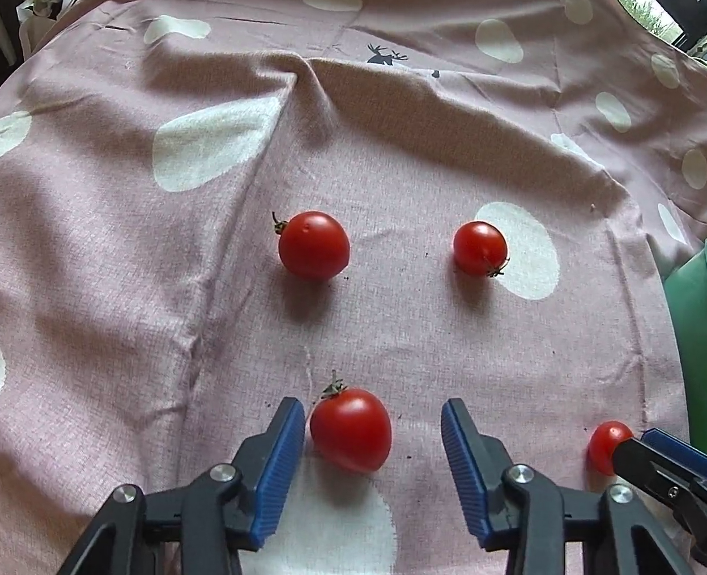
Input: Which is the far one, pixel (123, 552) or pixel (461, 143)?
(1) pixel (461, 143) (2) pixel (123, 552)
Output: 1
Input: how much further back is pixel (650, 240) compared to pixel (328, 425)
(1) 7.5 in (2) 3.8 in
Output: 2
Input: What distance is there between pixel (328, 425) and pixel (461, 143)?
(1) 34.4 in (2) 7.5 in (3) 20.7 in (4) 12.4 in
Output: 2
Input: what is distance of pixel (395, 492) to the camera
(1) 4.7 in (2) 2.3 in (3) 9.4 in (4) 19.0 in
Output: 1
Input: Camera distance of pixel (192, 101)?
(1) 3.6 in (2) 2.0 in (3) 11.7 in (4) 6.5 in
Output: 4
